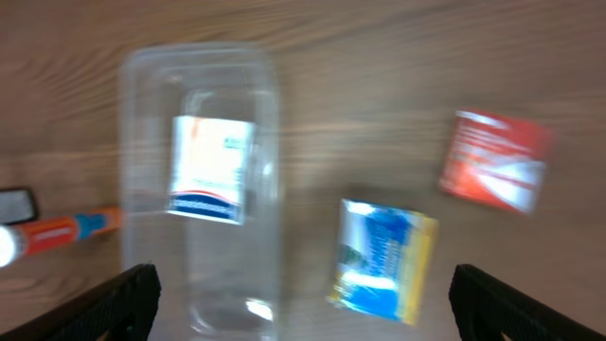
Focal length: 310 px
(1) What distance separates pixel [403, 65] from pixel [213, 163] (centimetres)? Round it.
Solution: ~23 centimetres
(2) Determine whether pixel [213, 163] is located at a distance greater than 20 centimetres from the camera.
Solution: Yes.
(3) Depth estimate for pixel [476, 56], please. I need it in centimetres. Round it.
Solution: Around 33 centimetres.
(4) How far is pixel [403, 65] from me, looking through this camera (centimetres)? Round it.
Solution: Close to 34 centimetres.
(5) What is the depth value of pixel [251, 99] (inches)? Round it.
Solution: Roughly 14 inches.
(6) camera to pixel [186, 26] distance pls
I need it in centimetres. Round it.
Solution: Approximately 37 centimetres.
